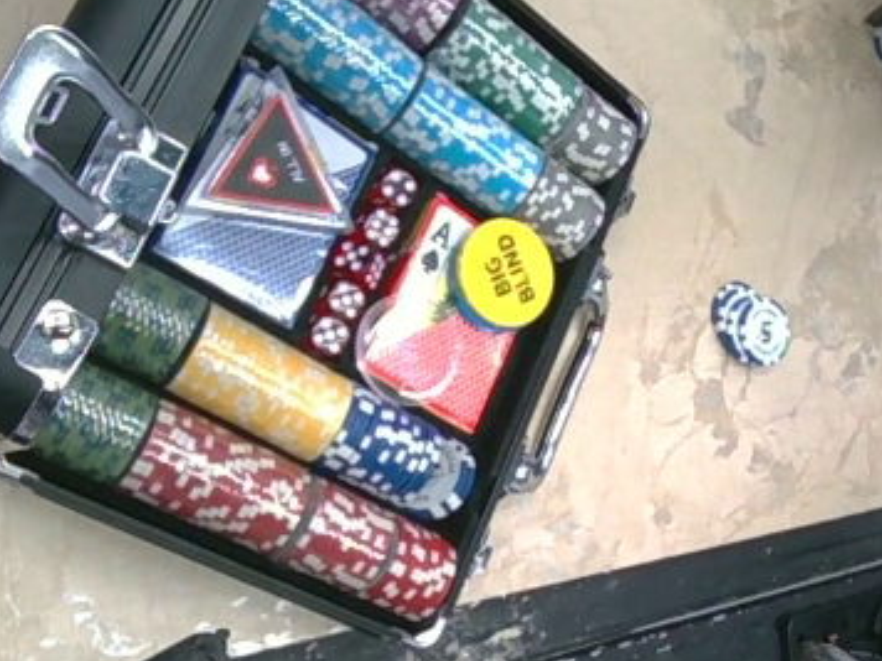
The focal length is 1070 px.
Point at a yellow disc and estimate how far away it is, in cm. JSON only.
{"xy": [504, 268], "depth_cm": 49.3}
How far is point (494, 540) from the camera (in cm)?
54.0
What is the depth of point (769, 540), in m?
0.653
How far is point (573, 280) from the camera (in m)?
0.520
